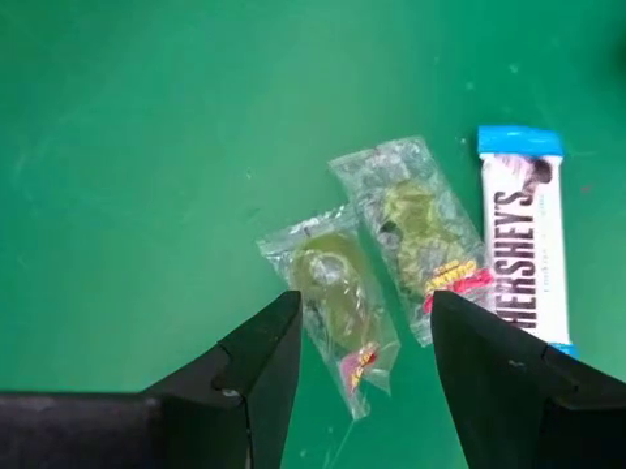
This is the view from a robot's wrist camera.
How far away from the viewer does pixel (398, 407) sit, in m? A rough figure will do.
0.15 m

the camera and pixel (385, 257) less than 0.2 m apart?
yes

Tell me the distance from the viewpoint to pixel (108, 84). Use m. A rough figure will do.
0.17 m

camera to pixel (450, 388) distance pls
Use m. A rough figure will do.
0.09 m

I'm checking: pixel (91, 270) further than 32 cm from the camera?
no

